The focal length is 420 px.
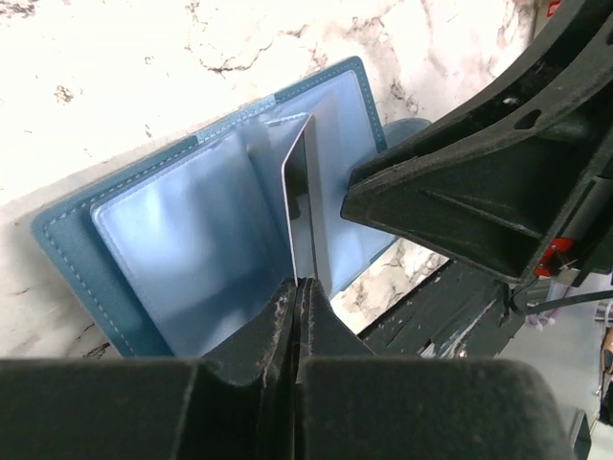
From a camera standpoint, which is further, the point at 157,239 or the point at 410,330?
the point at 410,330

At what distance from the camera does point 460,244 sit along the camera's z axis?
17.1 cm

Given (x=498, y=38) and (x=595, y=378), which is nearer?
(x=498, y=38)

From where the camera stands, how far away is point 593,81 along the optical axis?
11.8 cm

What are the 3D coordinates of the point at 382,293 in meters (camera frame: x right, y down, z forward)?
(0.045, 0.038, 0.244)

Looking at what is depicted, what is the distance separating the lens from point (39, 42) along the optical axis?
11.7 cm

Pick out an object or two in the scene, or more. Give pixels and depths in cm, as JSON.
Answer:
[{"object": "open card holder", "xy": [65, 240], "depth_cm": 11.9}, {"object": "dark card", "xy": [300, 192], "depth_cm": 15.3}]

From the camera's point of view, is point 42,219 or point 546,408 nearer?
point 546,408

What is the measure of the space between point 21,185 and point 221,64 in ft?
0.26

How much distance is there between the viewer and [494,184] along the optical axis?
154 millimetres

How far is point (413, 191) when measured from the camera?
0.545ft

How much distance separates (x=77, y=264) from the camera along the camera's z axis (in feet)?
0.40

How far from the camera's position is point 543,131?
5.22 inches

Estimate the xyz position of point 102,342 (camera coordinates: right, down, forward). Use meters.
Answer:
(-0.067, 0.037, 0.139)

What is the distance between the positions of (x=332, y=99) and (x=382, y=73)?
47mm

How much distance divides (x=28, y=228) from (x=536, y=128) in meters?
0.16

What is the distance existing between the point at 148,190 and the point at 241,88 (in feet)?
0.19

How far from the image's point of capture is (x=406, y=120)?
228 millimetres
